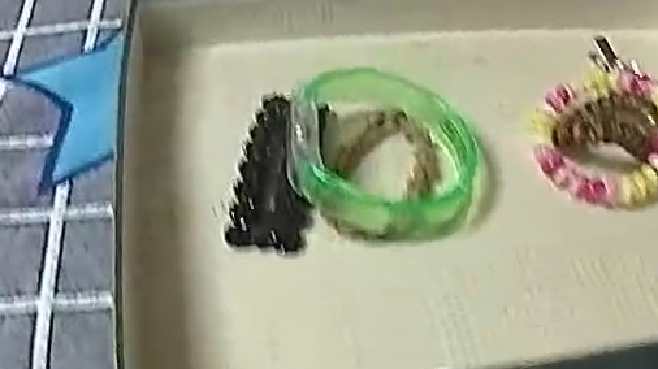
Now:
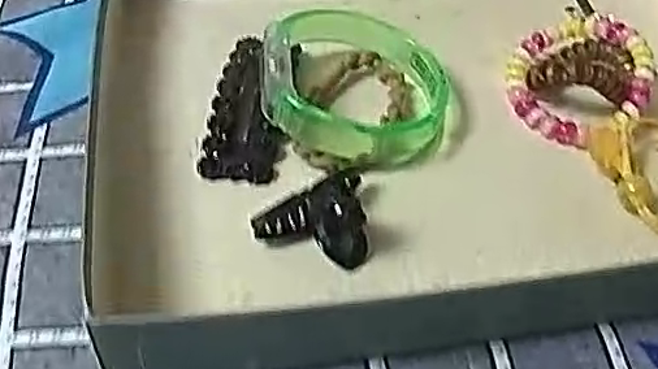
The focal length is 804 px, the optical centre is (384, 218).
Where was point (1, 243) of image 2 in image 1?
[28, 309]
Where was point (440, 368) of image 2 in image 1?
out of view
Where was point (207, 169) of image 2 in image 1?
[235, 238]
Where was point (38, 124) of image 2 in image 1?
[60, 181]
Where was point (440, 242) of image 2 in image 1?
[468, 311]
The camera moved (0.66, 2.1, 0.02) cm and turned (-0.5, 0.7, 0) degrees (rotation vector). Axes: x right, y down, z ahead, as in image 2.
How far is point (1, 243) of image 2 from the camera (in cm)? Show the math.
Match in image 1: (28, 309)
Lens distortion: too large to triangulate
Depth ≈ 25.9 cm
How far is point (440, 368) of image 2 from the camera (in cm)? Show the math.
Match in image 1: out of view, so can't triangulate
Depth ≈ 24.4 cm
